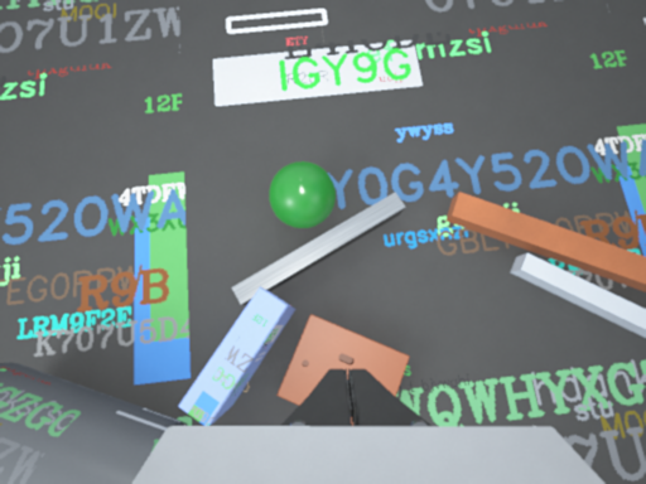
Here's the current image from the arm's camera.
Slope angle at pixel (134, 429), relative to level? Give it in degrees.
67°
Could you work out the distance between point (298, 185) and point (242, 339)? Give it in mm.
91 millimeters
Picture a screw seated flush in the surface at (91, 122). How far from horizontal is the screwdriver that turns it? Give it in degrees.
90°
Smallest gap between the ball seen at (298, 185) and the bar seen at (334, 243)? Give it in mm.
7 millimeters
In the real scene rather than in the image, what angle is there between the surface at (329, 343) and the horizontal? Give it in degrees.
0°
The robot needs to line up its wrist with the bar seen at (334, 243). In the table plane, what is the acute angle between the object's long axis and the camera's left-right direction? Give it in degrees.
31°
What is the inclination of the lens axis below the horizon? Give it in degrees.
77°
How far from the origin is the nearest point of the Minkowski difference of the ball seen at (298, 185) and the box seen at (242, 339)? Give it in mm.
44 millimeters
